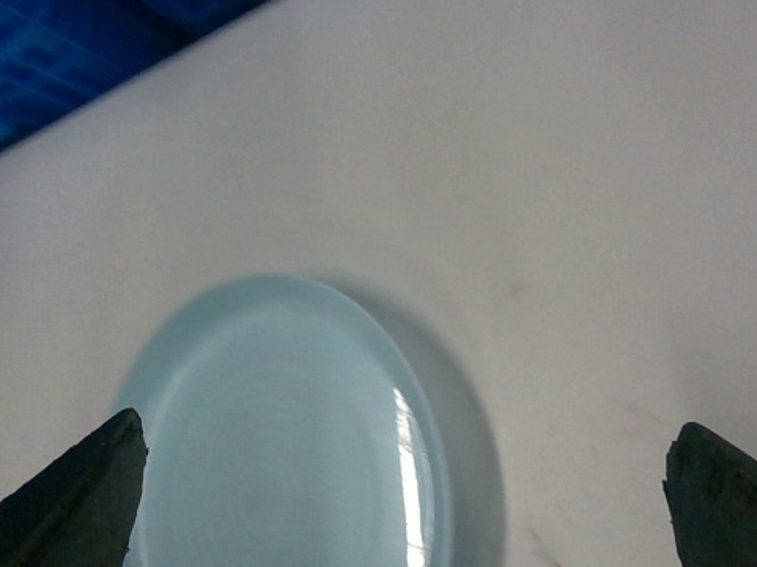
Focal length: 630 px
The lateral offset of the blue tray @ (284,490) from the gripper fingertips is 36 millimetres left.
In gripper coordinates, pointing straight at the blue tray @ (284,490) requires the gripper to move down.
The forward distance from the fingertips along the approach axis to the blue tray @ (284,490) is 103 millimetres.
